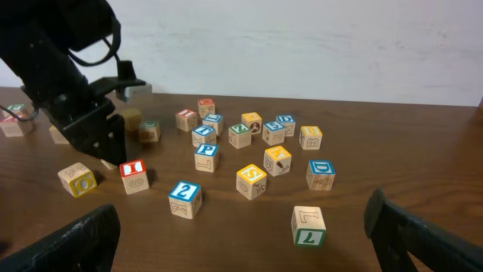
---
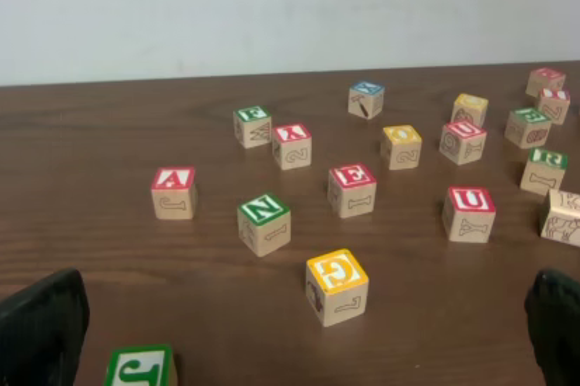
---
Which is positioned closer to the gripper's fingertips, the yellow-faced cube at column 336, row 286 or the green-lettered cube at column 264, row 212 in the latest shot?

yellow-faced cube

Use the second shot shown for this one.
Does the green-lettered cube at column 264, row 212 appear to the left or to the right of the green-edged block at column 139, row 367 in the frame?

right

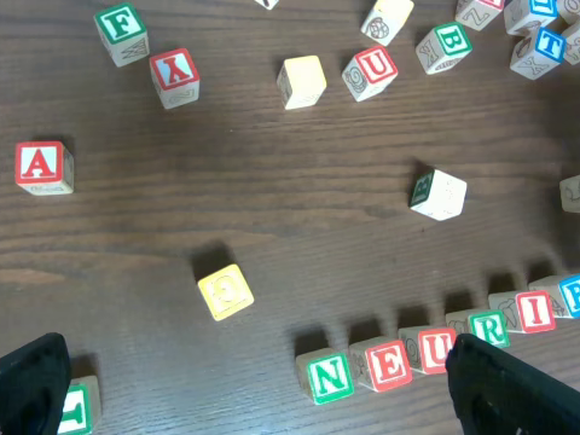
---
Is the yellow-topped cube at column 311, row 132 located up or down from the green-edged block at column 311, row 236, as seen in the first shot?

up

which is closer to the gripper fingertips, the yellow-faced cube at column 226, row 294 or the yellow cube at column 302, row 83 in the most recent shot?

yellow-faced cube

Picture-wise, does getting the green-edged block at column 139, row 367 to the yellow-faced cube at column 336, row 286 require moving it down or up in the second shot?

up

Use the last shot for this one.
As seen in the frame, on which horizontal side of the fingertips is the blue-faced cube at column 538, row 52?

right

